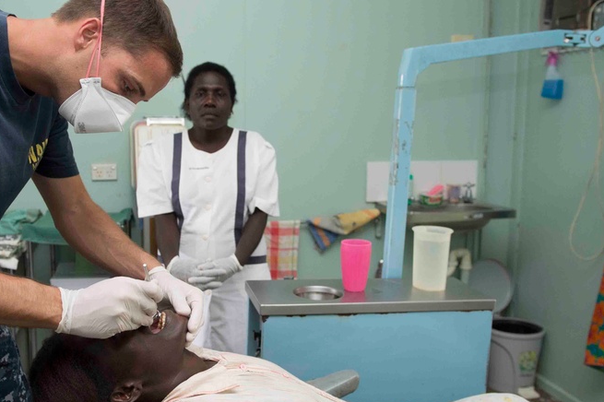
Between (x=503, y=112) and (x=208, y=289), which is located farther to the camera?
(x=503, y=112)

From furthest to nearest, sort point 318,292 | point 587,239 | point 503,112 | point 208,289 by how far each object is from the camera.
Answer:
point 503,112 > point 587,239 > point 208,289 > point 318,292

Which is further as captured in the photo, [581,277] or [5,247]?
[581,277]

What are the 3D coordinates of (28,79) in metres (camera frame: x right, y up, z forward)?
(-0.54, 0.24, 1.10)

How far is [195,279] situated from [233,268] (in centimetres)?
19

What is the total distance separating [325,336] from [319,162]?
6.21 feet

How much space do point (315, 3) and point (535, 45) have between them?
1.71 meters

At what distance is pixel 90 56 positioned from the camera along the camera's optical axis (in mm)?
1083

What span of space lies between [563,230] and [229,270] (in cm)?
189

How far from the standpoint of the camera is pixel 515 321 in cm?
331

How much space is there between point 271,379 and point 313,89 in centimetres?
230

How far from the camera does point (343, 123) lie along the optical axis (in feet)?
11.0

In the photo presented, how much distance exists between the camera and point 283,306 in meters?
1.50

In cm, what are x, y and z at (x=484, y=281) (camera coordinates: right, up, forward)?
(110, -49, 363)

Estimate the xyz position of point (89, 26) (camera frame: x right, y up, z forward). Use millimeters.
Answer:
(-403, 333, 1061)

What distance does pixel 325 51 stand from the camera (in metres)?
3.30

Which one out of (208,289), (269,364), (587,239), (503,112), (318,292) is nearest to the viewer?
(269,364)

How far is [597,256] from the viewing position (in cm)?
291

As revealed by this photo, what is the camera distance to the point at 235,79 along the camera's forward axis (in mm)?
3179

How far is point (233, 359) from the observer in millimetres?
1305

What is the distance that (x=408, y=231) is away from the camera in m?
3.49

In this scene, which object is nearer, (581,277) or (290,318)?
(290,318)

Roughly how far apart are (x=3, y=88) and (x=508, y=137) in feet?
10.1
